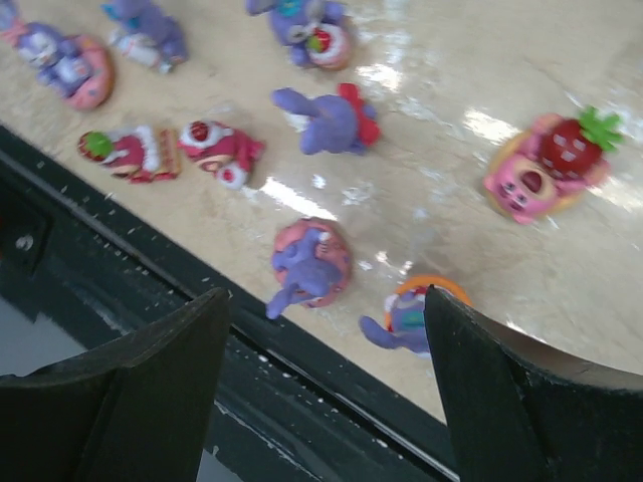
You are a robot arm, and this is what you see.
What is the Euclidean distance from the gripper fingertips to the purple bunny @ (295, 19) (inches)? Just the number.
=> 6.8
